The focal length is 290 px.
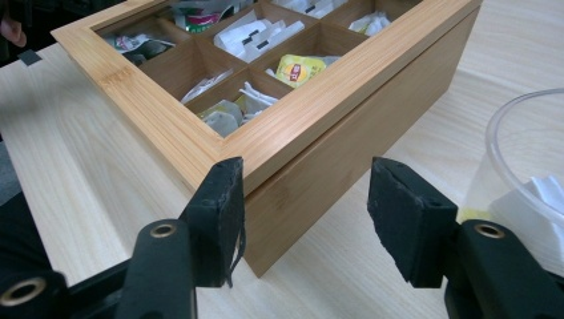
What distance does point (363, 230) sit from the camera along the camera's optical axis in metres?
0.19

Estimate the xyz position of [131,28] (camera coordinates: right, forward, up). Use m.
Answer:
(-0.128, 0.245, 0.111)

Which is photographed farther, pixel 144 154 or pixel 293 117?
pixel 144 154

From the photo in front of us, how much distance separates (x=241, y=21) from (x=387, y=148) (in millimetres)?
160

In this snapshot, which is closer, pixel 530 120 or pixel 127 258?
pixel 530 120

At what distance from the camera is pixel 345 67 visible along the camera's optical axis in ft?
0.49

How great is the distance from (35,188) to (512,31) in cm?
48.8

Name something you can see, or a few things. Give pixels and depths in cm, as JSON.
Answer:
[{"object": "cup", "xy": [526, 165], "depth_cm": 13.4}]

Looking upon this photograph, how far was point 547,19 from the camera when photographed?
0.30m

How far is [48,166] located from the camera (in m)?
0.27

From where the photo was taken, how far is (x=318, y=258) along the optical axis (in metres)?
0.18

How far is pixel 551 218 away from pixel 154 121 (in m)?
0.16

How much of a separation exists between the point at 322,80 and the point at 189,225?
0.10 m

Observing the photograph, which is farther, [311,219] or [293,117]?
[311,219]

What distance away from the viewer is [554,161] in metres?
0.13

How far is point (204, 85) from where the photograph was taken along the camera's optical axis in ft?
0.70

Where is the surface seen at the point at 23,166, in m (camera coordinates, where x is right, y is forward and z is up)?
(-0.244, 0.271, -0.007)

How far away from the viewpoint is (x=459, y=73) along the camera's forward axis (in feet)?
0.89
